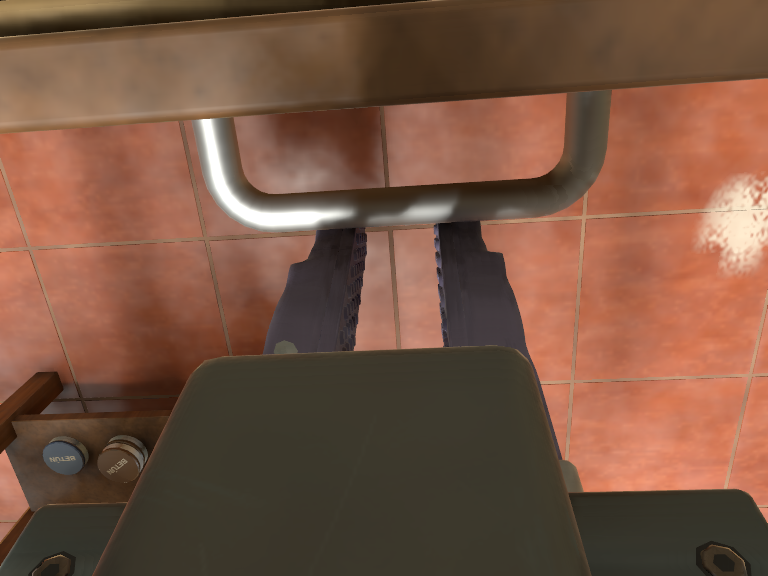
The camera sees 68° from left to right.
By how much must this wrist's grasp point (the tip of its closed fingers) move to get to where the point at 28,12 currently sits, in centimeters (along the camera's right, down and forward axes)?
(-6.3, -2.6, -7.4)

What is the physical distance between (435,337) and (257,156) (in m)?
0.45

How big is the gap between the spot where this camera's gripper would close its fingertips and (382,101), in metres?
0.08

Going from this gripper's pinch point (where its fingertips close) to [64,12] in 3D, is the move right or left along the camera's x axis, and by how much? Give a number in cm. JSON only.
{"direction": "left", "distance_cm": 5.7}

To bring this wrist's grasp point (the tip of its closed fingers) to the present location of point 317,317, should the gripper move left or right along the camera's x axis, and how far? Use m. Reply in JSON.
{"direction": "left", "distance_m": 0.018}

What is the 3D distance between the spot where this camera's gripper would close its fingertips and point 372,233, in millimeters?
821

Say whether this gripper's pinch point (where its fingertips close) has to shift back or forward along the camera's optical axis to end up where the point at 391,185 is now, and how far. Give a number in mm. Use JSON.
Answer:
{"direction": "forward", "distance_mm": 781}

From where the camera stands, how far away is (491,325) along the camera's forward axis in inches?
4.14

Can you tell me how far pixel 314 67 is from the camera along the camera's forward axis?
0.275 ft

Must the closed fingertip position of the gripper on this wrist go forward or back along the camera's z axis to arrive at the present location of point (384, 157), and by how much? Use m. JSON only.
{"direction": "forward", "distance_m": 0.763}

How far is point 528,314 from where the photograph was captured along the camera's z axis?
103.4 cm

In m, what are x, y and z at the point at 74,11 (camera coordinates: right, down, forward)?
(-0.051, -0.046, 0.093)

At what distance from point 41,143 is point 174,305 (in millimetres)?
347

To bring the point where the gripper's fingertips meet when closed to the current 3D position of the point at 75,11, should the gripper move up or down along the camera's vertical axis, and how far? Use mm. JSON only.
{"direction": "up", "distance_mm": 26}

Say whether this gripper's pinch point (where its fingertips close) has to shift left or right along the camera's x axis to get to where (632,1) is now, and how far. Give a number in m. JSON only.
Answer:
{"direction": "right", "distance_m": 0.030}

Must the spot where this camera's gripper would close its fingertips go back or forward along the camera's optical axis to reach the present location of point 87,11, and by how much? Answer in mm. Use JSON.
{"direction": "back", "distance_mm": 74}

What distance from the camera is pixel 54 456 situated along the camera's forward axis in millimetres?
1000

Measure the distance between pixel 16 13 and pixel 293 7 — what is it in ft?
0.15

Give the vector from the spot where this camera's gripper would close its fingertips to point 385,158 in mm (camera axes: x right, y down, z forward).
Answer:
(-2, -193, 764)

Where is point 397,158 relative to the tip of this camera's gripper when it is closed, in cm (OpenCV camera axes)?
(1.8, -19.3, 76.2)
